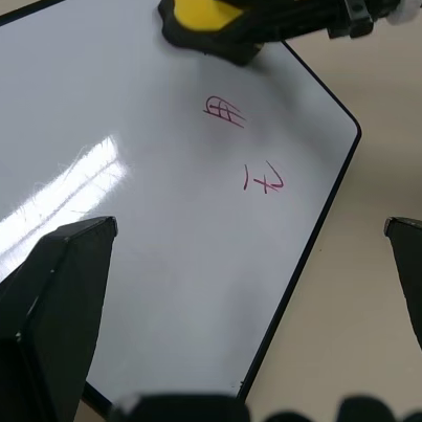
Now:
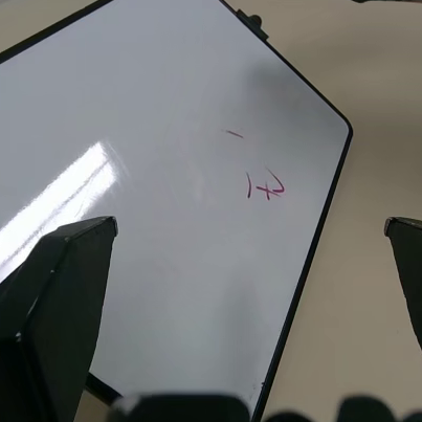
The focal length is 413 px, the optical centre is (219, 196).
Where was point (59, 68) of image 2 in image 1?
[58, 41]
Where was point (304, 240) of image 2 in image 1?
[300, 237]
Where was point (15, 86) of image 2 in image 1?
[10, 55]
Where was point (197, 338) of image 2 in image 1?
[178, 328]
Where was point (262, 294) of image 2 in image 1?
[251, 289]
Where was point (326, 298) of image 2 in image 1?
[318, 299]
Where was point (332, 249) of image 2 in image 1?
[329, 249]
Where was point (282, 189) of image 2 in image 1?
[281, 183]
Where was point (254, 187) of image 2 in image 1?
[252, 180]
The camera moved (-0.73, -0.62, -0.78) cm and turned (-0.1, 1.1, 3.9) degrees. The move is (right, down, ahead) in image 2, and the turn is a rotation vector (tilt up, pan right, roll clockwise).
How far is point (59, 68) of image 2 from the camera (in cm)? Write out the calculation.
In image 1: (58, 41)
Lens distortion: small
Corrected for the turn = (58, 41) rotated by (0.1, -1.1, -3.9) degrees = (38, 51)
Disparity in x = 38 - 59 = -21 px
Pixels from centre = 38 - 219 = -181 px
Depth = (focal length * move right - pixels from centre * move ahead) / disparity = (413 * (-0.73) - (-181) * (-0.78)) / (-21) = (-301.49 - 141.18) / (-21) = -442.67 / (-21) = 21.1 cm
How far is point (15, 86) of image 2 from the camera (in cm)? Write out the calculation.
In image 1: (10, 55)
Lens distortion: small
Corrected for the turn = (10, 55) rotated by (0.1, -1.1, -3.9) degrees = (-9, 68)
Disparity in x = -9 - 15 = -24 px
Pixels from centre = -9 - 219 = -228 px
Depth = (focal length * move right - pixels from centre * move ahead) / disparity = (413 * (-0.73) - (-228) * (-0.78)) / (-24) = (-301.49 - 177.84) / (-24) = -479.33 / (-24) = 20.0 cm
